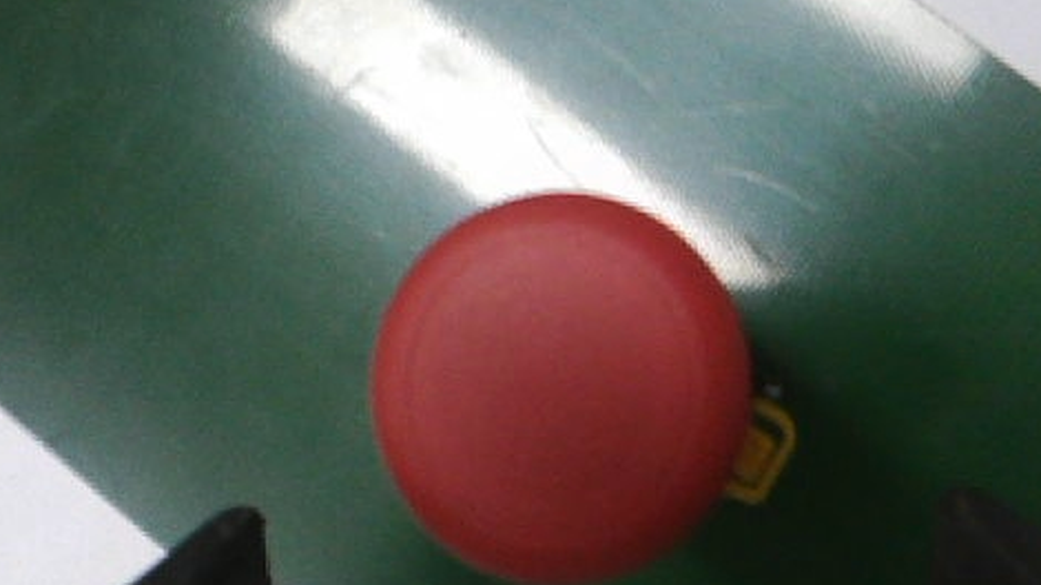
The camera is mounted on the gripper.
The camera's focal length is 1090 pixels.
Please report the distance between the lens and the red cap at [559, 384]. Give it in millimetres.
111 millimetres.
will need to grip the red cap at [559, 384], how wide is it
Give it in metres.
0.040 metres.
